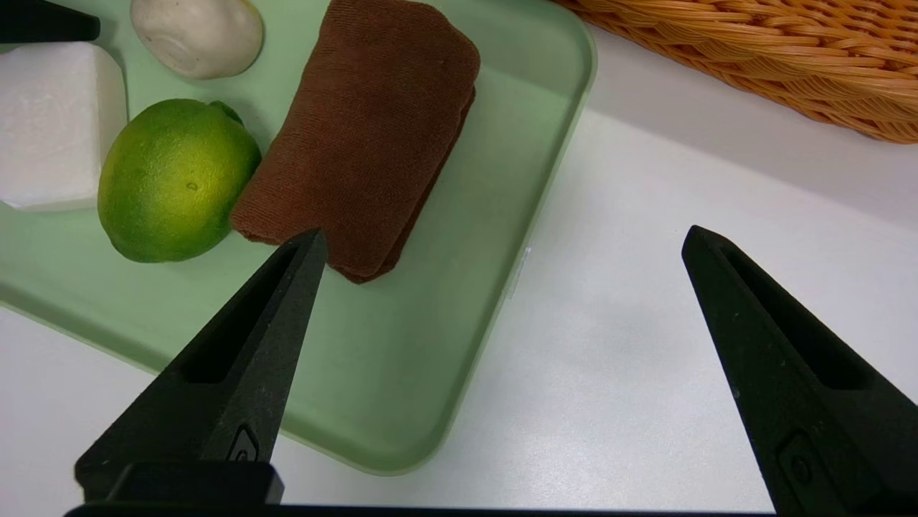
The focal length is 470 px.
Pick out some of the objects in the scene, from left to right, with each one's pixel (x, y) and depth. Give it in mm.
white block: [63, 105]; 244 mm
green lime: [171, 181]; 203 mm
black plastic part: [224, 396]; 69 mm
brown folded cloth: [383, 98]; 209 mm
green tray: [386, 364]; 253 mm
black plastic part: [827, 433]; 68 mm
wicker basket: [853, 64]; 170 mm

